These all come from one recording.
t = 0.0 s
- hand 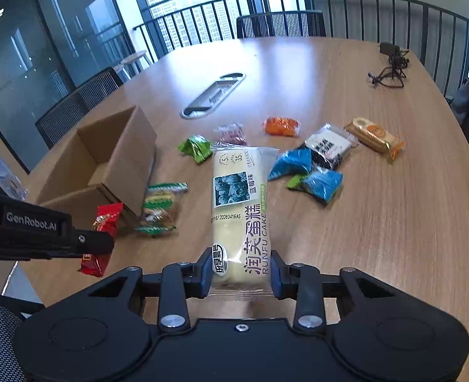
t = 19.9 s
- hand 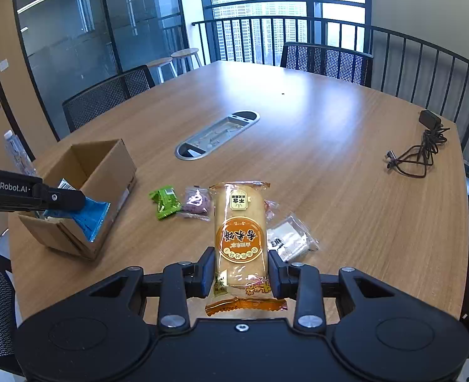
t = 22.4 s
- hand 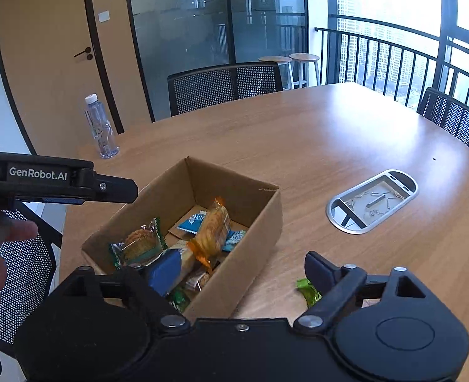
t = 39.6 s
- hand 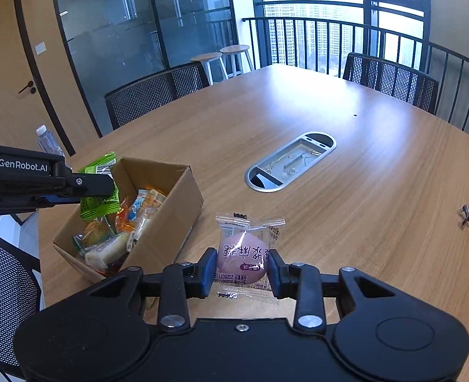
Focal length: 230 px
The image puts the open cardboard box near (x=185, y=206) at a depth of 34.5 centimetres.
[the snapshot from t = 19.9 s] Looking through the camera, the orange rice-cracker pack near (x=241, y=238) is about 13.9 centimetres away.
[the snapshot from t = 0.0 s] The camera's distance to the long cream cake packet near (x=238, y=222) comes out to 14.0 centimetres.
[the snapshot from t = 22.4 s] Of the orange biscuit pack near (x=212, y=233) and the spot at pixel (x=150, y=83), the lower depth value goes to the orange biscuit pack near (x=212, y=233).
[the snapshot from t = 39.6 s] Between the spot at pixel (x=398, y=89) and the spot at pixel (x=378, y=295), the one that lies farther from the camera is the spot at pixel (x=398, y=89).
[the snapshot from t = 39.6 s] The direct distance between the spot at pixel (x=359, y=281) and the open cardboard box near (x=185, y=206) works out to 29.4 centimetres.
